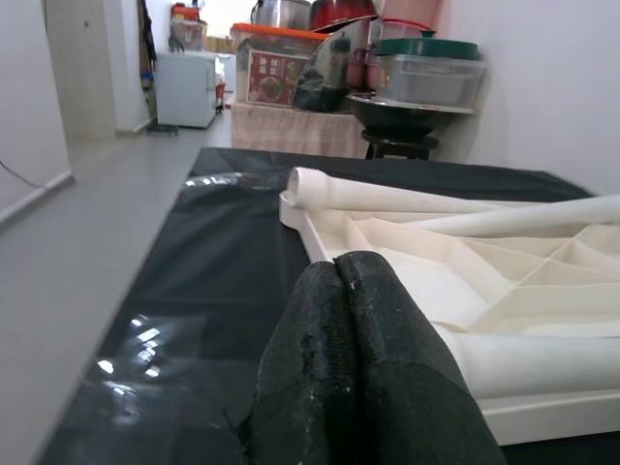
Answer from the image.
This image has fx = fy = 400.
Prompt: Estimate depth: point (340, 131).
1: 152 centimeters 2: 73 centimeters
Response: 1: 152 centimeters

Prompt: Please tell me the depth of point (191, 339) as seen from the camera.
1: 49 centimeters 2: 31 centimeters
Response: 2: 31 centimeters

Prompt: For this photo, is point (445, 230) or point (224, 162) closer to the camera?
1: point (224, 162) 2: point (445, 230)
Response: 2: point (445, 230)

